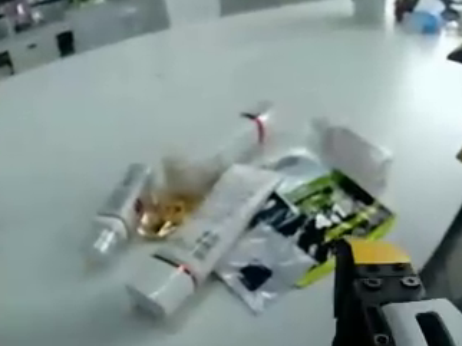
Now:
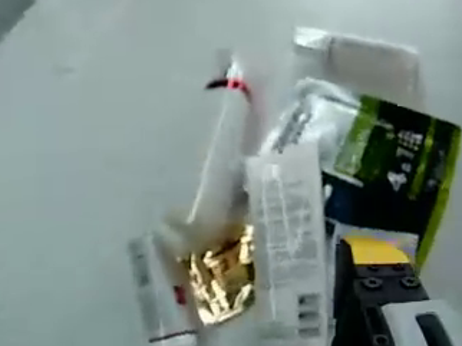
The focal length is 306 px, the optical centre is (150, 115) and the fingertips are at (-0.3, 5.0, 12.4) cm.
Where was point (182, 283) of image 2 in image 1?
[145, 202]
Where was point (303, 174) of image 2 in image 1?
[261, 181]
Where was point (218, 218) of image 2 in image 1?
[194, 183]
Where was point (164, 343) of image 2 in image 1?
[105, 219]
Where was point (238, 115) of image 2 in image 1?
[248, 142]
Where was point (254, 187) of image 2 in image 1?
[227, 174]
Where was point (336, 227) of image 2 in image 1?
[261, 223]
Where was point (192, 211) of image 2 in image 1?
[184, 164]
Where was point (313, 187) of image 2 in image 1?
[262, 190]
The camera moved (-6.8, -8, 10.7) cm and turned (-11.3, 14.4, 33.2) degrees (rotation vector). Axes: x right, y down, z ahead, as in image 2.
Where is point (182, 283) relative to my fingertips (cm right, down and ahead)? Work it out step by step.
Match in image 1: (145, 202)
Lens distortion: too large to triangulate
Depth: about 19.6 cm
Right of the camera: about 2.3 cm
Down from the camera: about 12.1 cm
From the fingertips = (right, down, depth) - fingertips = (2.3, 12.1, 19.6) - (-0.3, 5.0, 12.4) = (2.6, 7.1, 7.2) cm
Is that point where the fingertips would close? no
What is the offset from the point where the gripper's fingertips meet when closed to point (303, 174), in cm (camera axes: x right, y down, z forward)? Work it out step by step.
Match in image 1: (261, 181)
Lens distortion: large, but it mostly cancels out here
With the camera's turn undone = (261, 181) rotated by (11.3, -14.4, -33.2) degrees = (183, 75)
Parallax in x = 183 - 303 = -120 px
Pixels from centre = 183 - 150 = 33 px
Depth = (focal length * move right - pixels from centre * move ahead) / parallax = (306 * (-6.8) - 33 * 10.7) / (-120) = (-2080.8 - 353.1) / (-120) = -2433.9 / (-120) = 20.3 cm
Right of the camera: about 11.3 cm
Down from the camera: about 4.3 cm
From the fingertips = (right, down, depth) - fingertips = (11.3, 4.3, 20.3) - (-0.3, 5.0, 12.4) = (11.6, -0.7, 7.9) cm
Is that point where the fingertips would close? no
